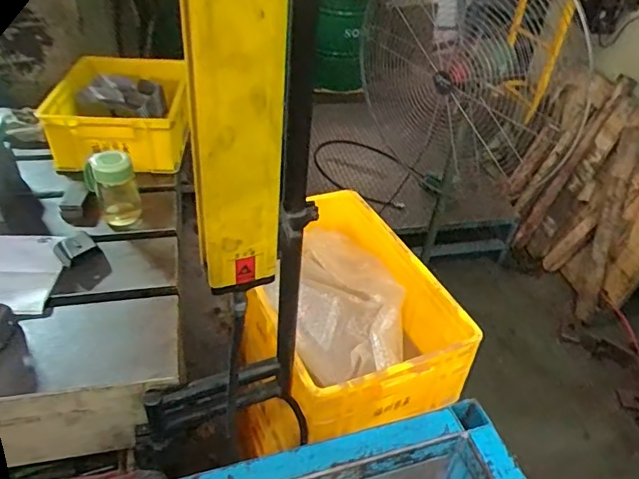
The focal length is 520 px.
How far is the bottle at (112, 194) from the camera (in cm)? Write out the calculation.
Edges: (103, 151), (123, 227)
Actual size ≈ 14.0 cm
Size in the image = √((123 - 103)² + (227 - 151)²) = 79 px
Distance = focal length × actual size / size in the image = 520 × 14.0 / 79 = 92.2 cm
